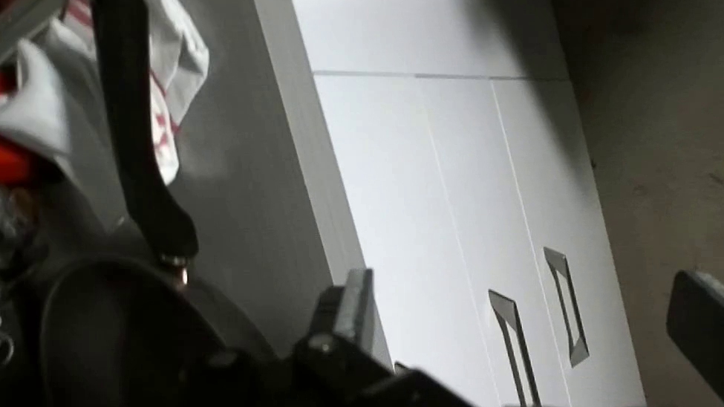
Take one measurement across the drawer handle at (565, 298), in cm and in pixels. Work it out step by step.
True size ≈ 18.2 cm
Endpoints: (554, 250), (580, 362)
Size in the image = √((580 - 554)² + (362 - 250)²) = 115 px
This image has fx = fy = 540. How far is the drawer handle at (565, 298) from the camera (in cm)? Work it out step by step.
Distance = focal length · true size / size in the image = 540 · 18.2 / 115 = 85.5 cm
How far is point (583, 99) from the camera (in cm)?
110.0
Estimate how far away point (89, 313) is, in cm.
47.4
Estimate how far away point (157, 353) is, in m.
0.479
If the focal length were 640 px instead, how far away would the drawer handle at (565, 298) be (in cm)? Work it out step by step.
Distance = focal length · true size / size in the image = 640 · 18.2 / 115 = 101.3 cm
